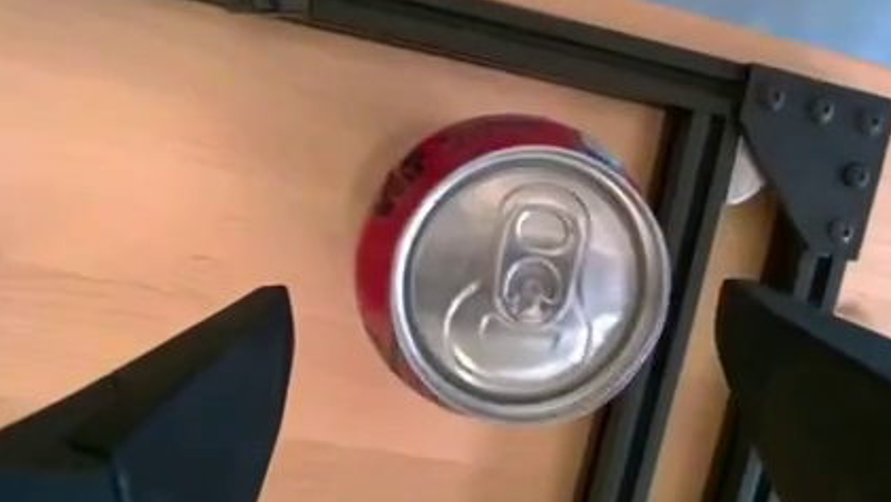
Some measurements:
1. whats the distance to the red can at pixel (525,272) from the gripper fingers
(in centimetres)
2.3
